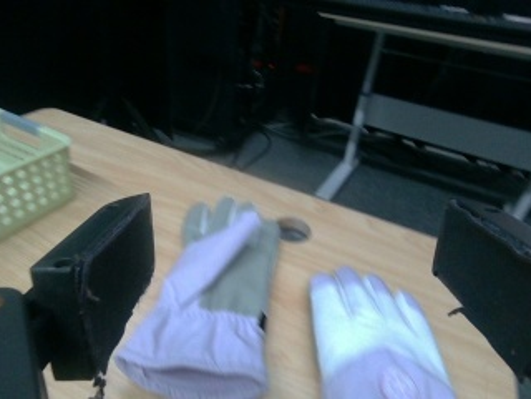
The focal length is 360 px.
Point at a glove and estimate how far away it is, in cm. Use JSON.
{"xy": [379, 361], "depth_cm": 27.3}
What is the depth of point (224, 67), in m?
1.62
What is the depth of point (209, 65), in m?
1.64
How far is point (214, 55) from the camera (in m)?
1.60
